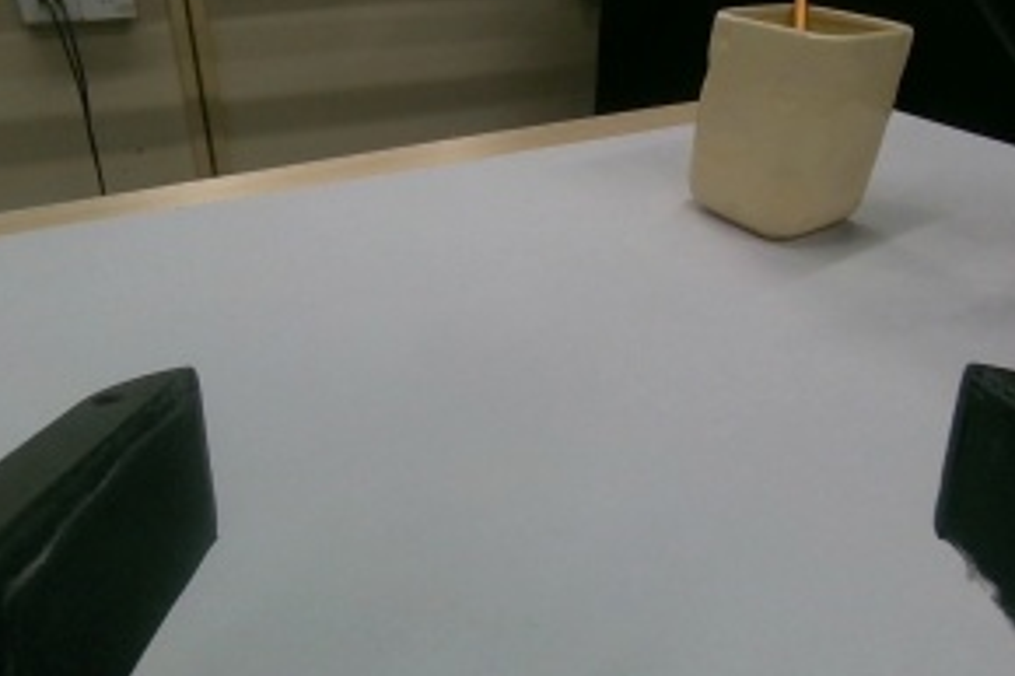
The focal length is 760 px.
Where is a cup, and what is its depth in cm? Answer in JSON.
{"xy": [799, 85], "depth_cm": 37.6}
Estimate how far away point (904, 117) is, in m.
0.65
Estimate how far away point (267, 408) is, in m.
0.28
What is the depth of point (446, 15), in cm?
163.1
